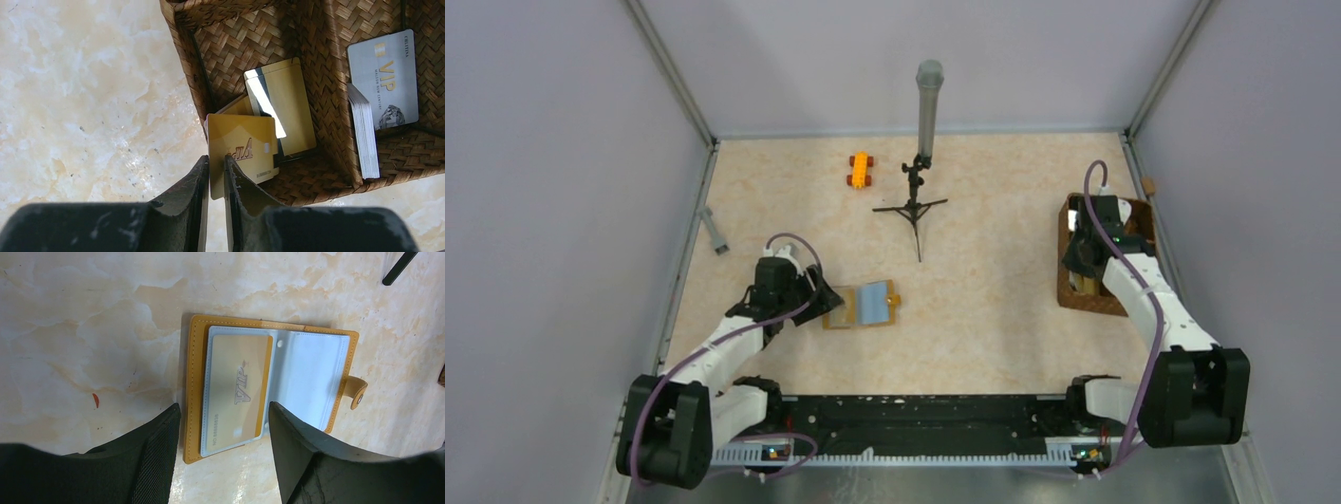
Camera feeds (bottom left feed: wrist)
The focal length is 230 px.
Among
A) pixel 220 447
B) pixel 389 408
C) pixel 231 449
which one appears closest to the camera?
pixel 220 447

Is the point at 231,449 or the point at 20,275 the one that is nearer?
the point at 20,275

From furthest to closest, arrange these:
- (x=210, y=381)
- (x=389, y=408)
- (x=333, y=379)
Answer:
(x=389, y=408)
(x=333, y=379)
(x=210, y=381)

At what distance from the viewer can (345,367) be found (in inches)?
9.14

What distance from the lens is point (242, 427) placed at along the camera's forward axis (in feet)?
0.595

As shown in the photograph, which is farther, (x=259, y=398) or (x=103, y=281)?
(x=259, y=398)

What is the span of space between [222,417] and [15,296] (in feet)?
0.428

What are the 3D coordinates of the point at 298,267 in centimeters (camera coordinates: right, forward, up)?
(5.7, 17.6, 8.6)

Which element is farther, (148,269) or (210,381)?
(210,381)

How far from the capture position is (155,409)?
14.7 cm

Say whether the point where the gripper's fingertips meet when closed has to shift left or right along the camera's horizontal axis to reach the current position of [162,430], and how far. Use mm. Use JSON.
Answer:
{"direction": "left", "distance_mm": 28}

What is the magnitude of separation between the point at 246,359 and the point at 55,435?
0.407ft

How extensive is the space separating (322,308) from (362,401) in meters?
0.161

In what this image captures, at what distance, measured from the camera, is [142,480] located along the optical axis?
0.078m

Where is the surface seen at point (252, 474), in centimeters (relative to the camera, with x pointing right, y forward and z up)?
(2.5, 21.9, -9.3)

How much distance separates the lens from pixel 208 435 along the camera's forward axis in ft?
0.543

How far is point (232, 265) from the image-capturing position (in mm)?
146

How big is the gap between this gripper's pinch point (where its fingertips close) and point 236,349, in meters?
0.041

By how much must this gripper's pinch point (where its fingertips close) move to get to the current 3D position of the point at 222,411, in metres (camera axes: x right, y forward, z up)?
(-0.003, 0.017, -0.005)

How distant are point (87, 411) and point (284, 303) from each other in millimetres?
155

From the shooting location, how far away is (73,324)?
112 mm

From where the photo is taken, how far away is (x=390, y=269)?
0.793ft

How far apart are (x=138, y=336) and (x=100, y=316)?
0.070 feet

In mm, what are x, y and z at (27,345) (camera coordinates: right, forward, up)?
(-93, 105, 15)

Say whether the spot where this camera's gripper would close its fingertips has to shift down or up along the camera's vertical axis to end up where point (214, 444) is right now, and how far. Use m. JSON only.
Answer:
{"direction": "down", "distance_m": 0.031}

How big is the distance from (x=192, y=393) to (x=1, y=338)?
98mm

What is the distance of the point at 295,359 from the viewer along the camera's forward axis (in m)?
0.188
